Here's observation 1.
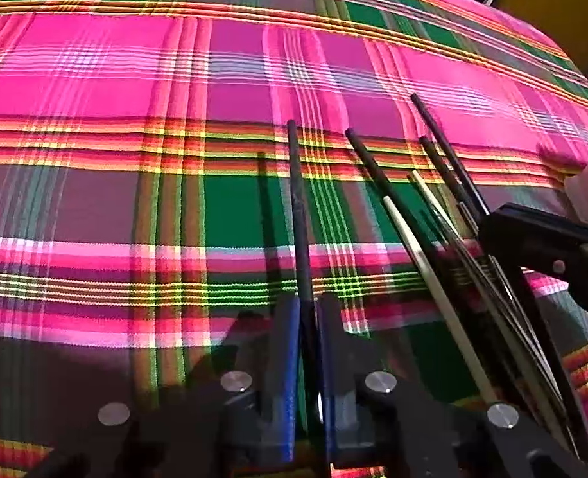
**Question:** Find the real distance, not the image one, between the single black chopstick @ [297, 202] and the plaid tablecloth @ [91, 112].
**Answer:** About 11.1cm.

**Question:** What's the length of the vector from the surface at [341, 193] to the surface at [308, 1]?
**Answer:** About 19.8cm.

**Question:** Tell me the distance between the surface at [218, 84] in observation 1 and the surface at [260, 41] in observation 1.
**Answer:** About 5.9cm.

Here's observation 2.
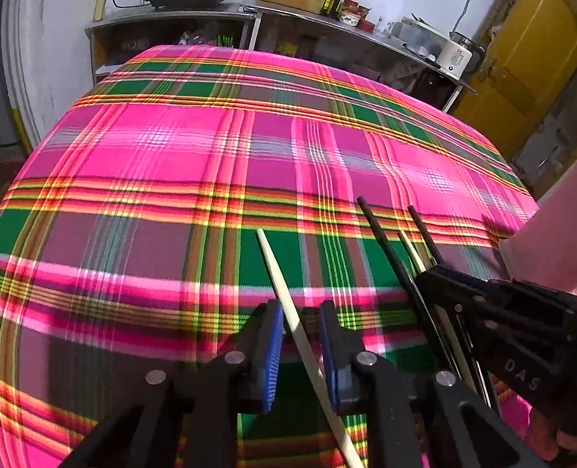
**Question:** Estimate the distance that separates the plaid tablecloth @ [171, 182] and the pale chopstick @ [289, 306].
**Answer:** About 10.8cm.

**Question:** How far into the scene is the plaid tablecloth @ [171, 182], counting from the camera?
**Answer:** About 15.5cm.

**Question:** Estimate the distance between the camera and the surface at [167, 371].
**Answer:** About 9.6cm.

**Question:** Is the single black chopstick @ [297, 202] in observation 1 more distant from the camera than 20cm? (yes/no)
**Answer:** No.

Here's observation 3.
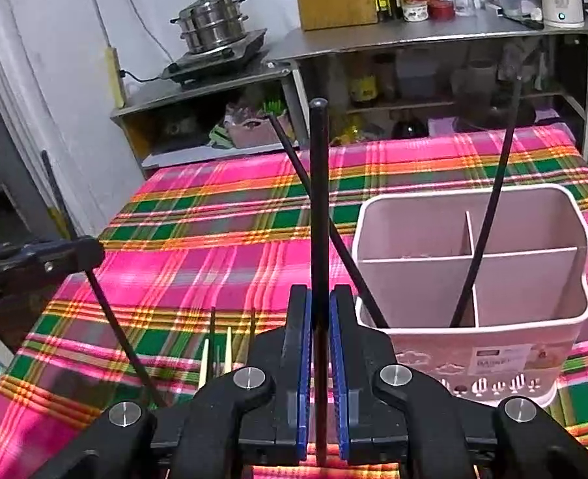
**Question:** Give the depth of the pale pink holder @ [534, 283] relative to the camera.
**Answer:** About 23.3cm.

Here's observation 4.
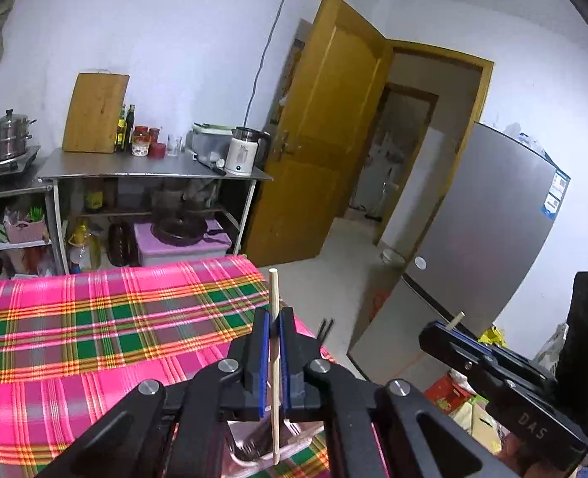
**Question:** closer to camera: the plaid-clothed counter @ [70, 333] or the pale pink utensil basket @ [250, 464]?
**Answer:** The pale pink utensil basket.

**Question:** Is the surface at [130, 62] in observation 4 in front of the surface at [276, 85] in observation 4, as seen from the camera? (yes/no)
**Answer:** Yes.

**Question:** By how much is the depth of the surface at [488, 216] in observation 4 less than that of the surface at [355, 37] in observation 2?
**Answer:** 27.8cm.

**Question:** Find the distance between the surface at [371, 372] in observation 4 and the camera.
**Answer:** About 125.6cm.

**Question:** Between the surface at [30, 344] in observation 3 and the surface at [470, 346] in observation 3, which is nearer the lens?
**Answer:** The surface at [470, 346] in observation 3.

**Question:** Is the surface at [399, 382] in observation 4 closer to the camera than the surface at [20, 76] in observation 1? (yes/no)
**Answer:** Yes.

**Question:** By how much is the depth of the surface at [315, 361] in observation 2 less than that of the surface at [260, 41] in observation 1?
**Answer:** 12.1cm.

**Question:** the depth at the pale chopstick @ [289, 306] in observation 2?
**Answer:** About 12.8cm.

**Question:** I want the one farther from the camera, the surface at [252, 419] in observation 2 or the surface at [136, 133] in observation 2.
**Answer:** The surface at [136, 133] in observation 2.

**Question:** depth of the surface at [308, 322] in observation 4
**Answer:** About 154.5cm.

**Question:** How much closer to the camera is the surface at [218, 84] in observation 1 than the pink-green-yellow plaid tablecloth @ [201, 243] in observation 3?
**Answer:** 33.5cm.

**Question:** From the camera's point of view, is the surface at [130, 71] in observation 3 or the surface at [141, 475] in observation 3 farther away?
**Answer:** The surface at [130, 71] in observation 3.

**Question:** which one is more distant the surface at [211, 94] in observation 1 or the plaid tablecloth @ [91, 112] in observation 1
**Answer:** The surface at [211, 94] in observation 1.

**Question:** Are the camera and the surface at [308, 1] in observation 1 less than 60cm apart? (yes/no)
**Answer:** Yes.

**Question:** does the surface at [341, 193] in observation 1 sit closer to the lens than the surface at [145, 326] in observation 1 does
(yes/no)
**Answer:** No.

